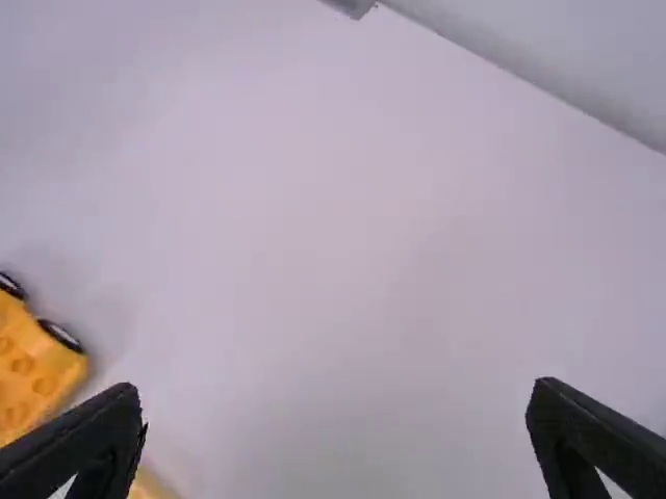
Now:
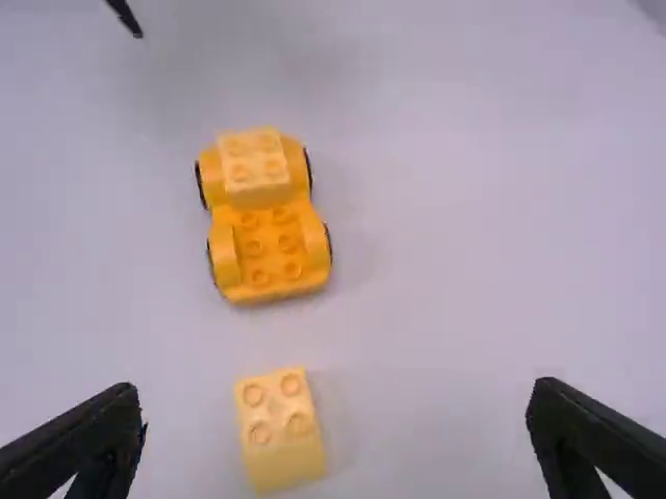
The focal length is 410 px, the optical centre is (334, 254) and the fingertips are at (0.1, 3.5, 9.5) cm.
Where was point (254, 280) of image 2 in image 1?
[11, 420]
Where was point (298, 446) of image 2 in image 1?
out of view
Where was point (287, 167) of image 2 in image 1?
out of view
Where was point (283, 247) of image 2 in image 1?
[21, 371]
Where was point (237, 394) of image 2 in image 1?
out of view
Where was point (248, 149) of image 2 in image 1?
out of view
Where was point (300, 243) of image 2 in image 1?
[30, 359]
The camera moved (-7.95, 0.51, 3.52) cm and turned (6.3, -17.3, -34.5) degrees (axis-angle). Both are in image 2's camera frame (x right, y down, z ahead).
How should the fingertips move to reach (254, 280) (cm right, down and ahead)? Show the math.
In image 1: (11, 420)
Lens distortion: small
With the camera's turn undone = (11, 420) rotated by (-6.3, 17.3, 34.5) degrees = (127, 287)
Parallax in x = 127 - 254 = -127 px
Pixels from centre = 127 - 334 = -207 px
Depth = (focal length · move right - pixels from centre · move ahead) / parallax = (410 · (-7.95) - (-207) · 3.52) / (-127) = (-3259.5 - (-728.64)) / (-127) = -2530.86 / (-127) = 19.9 cm
Right of the camera = (x - centre x) · depth / focal length = (254 - 334) · 19.9 / 410 = -3.9 cm
Down from the camera = (y - centre y) · depth / focal length = (280 - 254) · 19.9 / 410 = 1.3 cm
Offset = (right, down, depth) - fingertips = (-3.9, 1.3, 19.9) - (0.1, 3.5, 9.5) = (-4.0, -2.2, 10.4) cm
Would closing now pinch that exact spot? no
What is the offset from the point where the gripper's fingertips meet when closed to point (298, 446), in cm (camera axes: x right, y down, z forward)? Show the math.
In image 1: out of view, so can't triangulate
Depth by eye ≈ 16.7 cm
Right of the camera = (x - centre x) · depth / focal length = (298 - 334) · 16.7 / 410 = -1.5 cm
Down from the camera = (y - centre y) · depth / focal length = (446 - 254) · 16.7 / 410 = 7.8 cm
Offset = (right, down, depth) - fingertips = (-1.5, 7.8, 16.7) - (0.1, 3.5, 9.5) = (-1.6, 4.3, 7.2) cm
Would closing now pinch that exact spot? no
